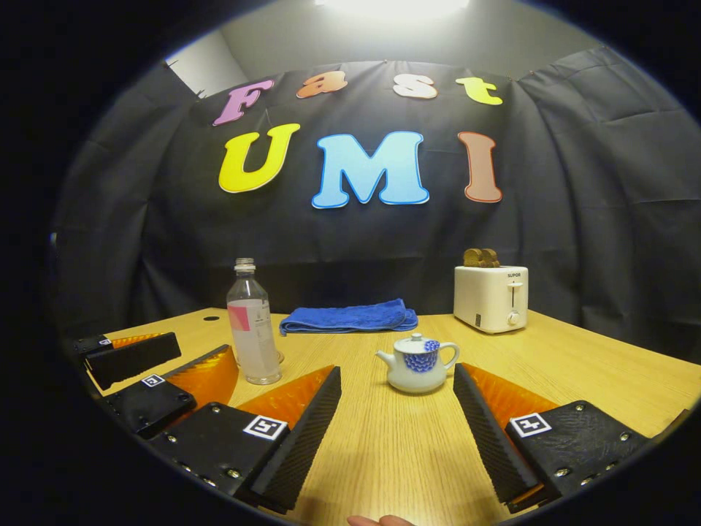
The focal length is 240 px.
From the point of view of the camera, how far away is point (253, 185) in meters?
0.695

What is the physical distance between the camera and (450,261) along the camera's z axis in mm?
656

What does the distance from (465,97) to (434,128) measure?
29.8cm

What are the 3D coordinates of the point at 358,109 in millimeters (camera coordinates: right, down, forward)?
(-6, -642, 691)

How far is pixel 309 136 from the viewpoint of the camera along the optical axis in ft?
2.292

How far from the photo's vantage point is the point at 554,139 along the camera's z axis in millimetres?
515

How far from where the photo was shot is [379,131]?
0.679 m

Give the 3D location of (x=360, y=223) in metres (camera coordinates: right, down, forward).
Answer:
(0.027, -0.132, 0.677)

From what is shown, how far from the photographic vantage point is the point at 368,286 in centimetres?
68.6

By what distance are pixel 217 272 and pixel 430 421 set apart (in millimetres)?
792

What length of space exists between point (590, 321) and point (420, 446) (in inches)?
27.99

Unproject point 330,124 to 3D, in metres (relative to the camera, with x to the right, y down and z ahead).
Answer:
(-0.098, -0.552, 0.696)

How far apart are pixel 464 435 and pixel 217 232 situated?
87.5 cm

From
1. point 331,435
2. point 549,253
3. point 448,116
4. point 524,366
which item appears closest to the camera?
point 331,435

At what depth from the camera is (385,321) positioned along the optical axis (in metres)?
0.539

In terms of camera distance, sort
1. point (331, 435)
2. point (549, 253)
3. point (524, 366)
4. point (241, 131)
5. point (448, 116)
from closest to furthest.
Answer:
point (331, 435), point (524, 366), point (549, 253), point (448, 116), point (241, 131)

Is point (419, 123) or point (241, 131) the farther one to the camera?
point (241, 131)

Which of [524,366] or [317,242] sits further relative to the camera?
[317,242]

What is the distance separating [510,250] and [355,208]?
530 millimetres

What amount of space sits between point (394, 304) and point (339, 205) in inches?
14.49

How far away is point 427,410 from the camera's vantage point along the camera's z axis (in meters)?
0.210

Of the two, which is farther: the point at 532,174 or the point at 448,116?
the point at 448,116

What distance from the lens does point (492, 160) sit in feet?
2.109
